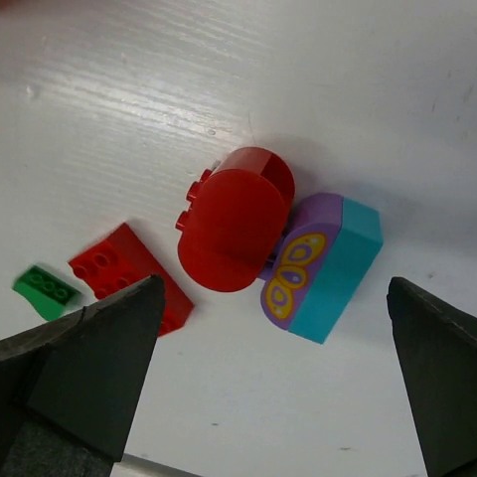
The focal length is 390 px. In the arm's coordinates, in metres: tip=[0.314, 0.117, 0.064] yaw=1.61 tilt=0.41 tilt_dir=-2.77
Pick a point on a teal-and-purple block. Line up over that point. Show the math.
Teal-and-purple block: pixel (325, 269)
Spot straight below the gripper: (284, 254)
Error right in the picture ≈ 0.019 m
Error up in the picture ≈ -0.006 m
Picture right, in the arm's axes = (cos(yaw), sin(yaw)) = (cos(1.61), sin(1.61)) = (-0.039, 0.999)
Picture up, in the arm's axes = (-sin(yaw), cos(yaw)) = (-0.999, -0.039)
Move = error right × picture right + error up × picture up = 0.019 × (-0.039, 0.999) + (-0.006) × (-0.999, -0.039) = (0.005, 0.019) m
Goal = tip + move = (0.314, 0.117) + (0.005, 0.019) = (0.319, 0.136) m
Distance to move = √(0.005² + 0.019²) = 0.01965 m
Lined up already (within 0.02 m)? 0.01965 < 0.02, so yes
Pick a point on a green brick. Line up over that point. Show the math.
Green brick: pixel (47, 286)
Spot straight below the gripper: (284, 254)
Error right in the picture ≈ -0.147 m
Error up in the picture ≈ -0.047 m
Picture right, in the arm's axes = (cos(yaw), sin(yaw)) = (cos(1.61), sin(1.61)) = (-0.039, 0.999)
Picture up, in the arm's axes = (-sin(yaw), cos(yaw)) = (-0.999, -0.039)
Move = error right × picture right + error up × picture up = -0.147 × (-0.039, 0.999) + (-0.047) × (-0.999, -0.039) = (0.053, -0.145) m
Goal = tip + move = (0.314, 0.117) + (0.053, -0.145) = (0.367, -0.028) m
Distance to move = √(0.053² + (-0.145)²) = 0.154 m
Lined up already (within 0.02 m)? 0.154 ≥ 0.02, so no
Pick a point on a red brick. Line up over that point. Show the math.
Red brick: pixel (126, 273)
Spot straight below the gripper: (284, 254)
Error right in the picture ≈ -0.085 m
Error up in the picture ≈ -0.025 m
Picture right, in the arm's axes = (cos(yaw), sin(yaw)) = (cos(1.61), sin(1.61)) = (-0.039, 0.999)
Picture up, in the arm's axes = (-sin(yaw), cos(yaw)) = (-0.999, -0.039)
Move = error right × picture right + error up × picture up = -0.085 × (-0.039, 0.999) + (-0.025) × (-0.999, -0.039) = (0.028, -0.084) m
Goal = tip + move = (0.314, 0.117) + (0.028, -0.084) = (0.342, 0.033) m
Distance to move = √(0.028² + (-0.084)²) = 0.089 m
Lined up already (within 0.02 m)? 0.089 ≥ 0.02, so no
